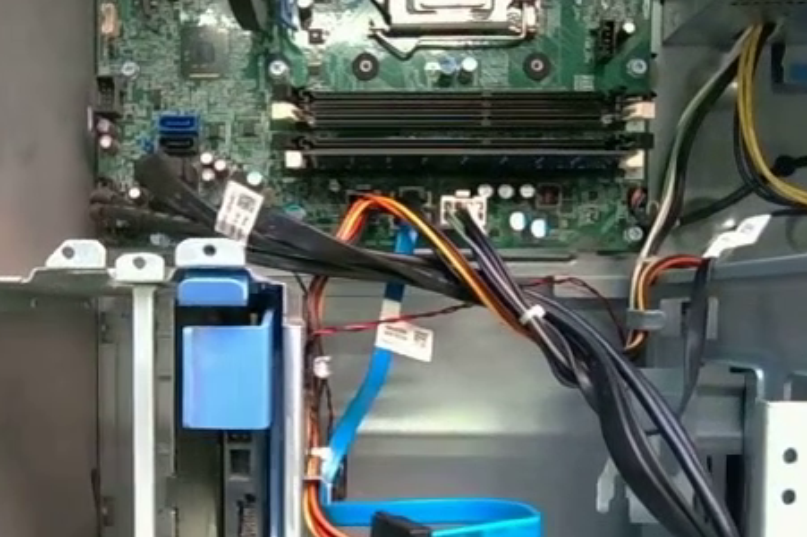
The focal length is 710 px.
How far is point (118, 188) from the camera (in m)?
0.314
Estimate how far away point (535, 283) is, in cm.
29.5
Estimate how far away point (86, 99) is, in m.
0.306
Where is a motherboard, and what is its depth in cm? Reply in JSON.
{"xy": [444, 61], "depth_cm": 30.6}
